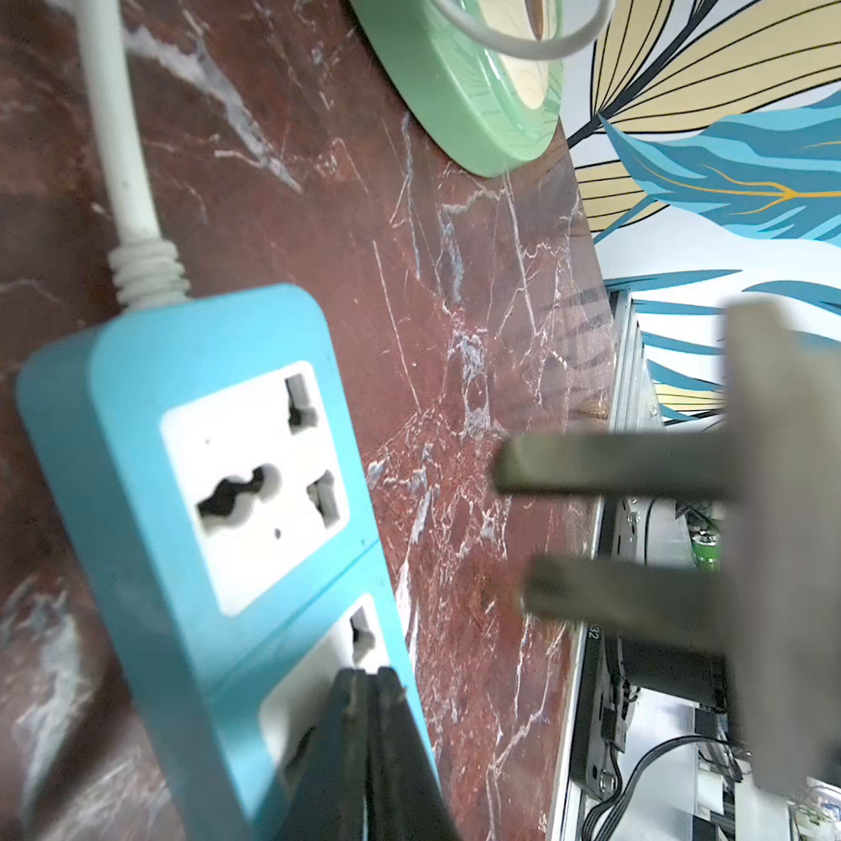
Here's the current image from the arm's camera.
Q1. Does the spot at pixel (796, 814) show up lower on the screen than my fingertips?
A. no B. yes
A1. B

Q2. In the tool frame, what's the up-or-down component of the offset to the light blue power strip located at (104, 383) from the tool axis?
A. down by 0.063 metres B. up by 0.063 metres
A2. B

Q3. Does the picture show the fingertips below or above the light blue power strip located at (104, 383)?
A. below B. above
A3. A

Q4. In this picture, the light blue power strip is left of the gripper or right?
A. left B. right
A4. A

